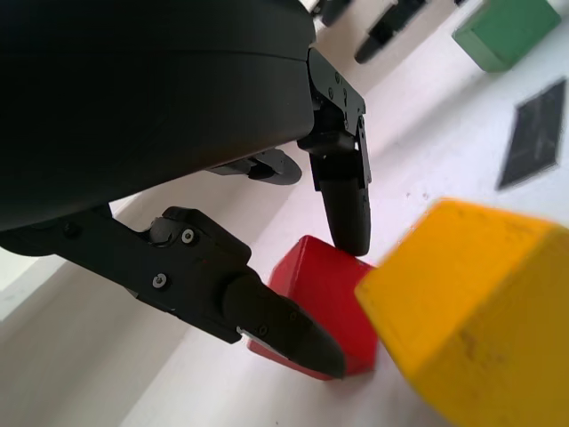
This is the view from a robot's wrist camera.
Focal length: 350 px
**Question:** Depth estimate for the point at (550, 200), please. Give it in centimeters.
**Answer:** Roughly 14 centimeters

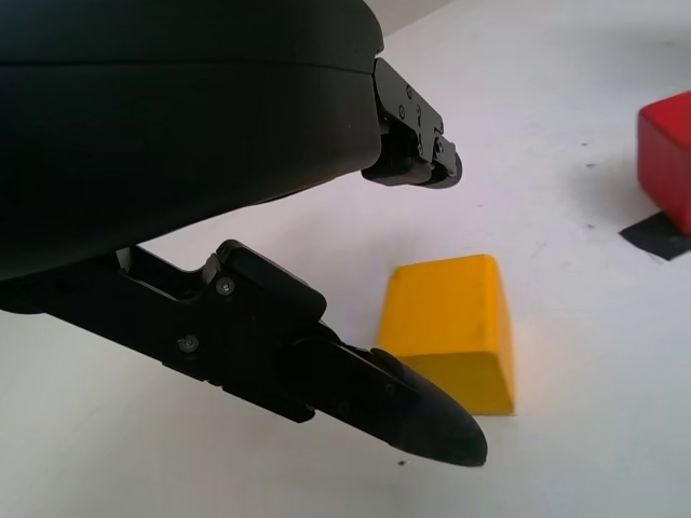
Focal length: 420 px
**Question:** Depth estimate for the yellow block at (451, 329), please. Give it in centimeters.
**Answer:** Roughly 15 centimeters

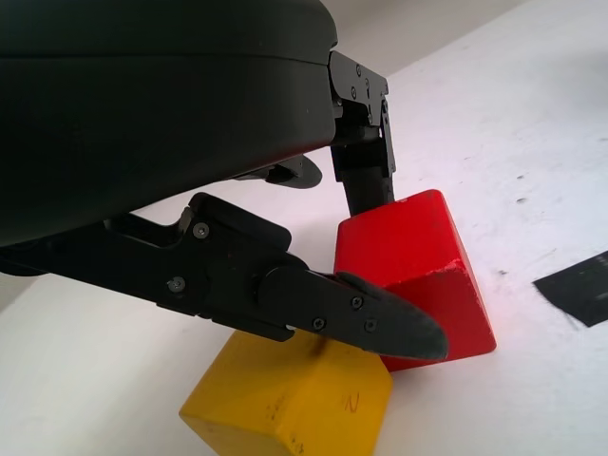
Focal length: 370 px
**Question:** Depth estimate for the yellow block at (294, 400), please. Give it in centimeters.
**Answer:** Roughly 10 centimeters

